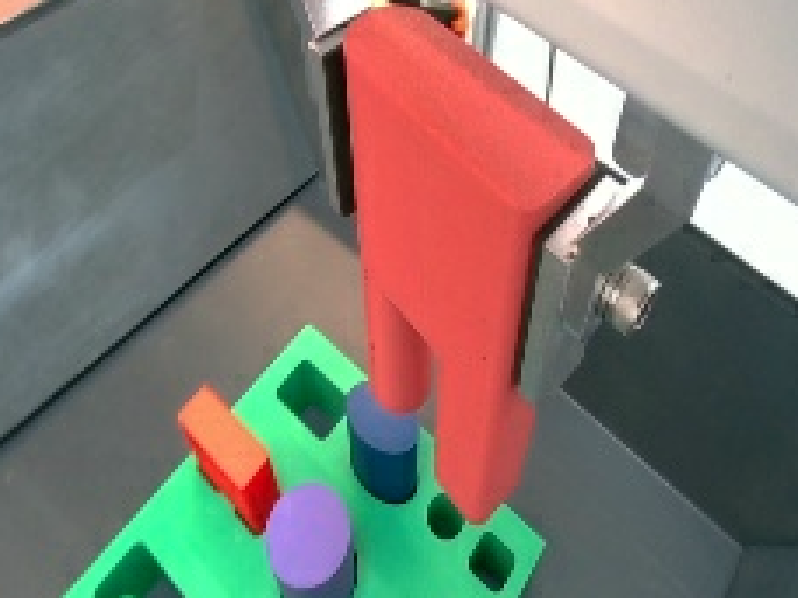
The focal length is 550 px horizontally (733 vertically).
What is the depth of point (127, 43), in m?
0.50
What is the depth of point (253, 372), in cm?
48.8
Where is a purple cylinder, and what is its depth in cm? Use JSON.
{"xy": [306, 550], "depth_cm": 31.7}
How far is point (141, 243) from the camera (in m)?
0.50
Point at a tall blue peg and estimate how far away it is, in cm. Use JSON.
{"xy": [390, 445], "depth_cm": 34.9}
